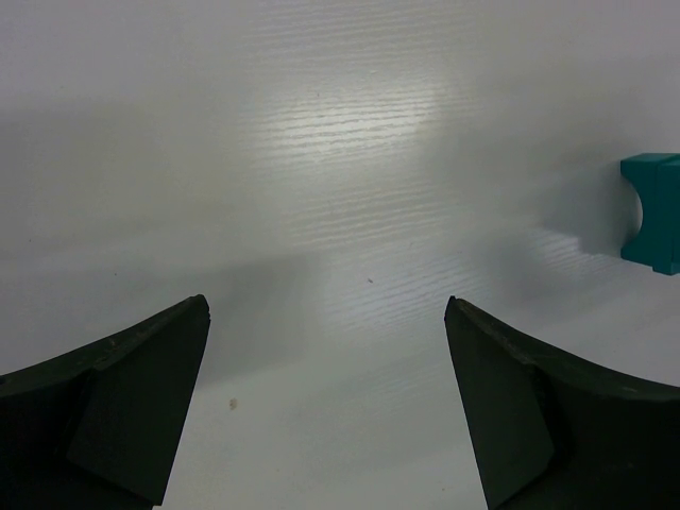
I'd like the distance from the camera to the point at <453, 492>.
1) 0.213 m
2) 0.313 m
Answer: 2
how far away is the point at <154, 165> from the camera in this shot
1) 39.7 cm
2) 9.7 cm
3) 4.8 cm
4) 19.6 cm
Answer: 4
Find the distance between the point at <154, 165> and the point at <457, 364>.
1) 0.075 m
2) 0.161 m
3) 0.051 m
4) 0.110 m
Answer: 2
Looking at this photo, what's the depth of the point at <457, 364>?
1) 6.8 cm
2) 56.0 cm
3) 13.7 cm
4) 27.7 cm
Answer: 3
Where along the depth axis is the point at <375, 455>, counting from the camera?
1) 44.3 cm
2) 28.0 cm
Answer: 2
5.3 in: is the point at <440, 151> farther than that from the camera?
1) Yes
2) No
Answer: 1
